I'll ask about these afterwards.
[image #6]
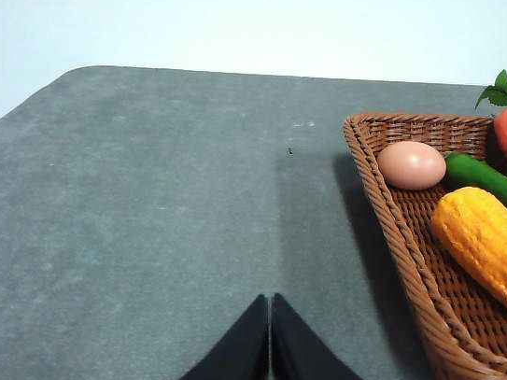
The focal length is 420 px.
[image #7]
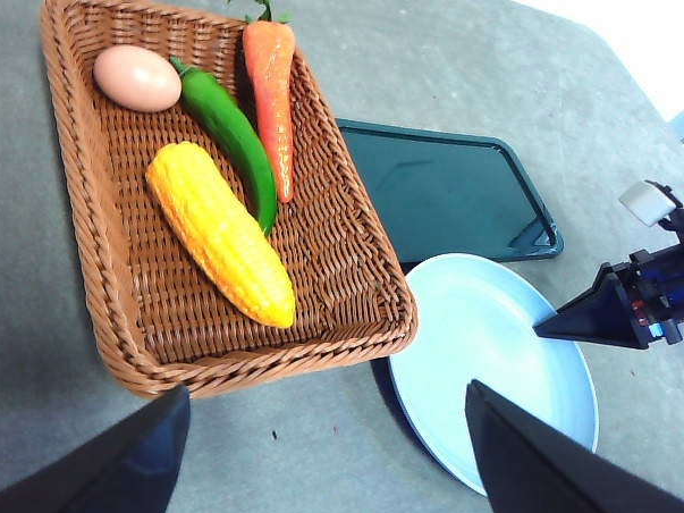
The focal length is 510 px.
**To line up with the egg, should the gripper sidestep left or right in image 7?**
Left.

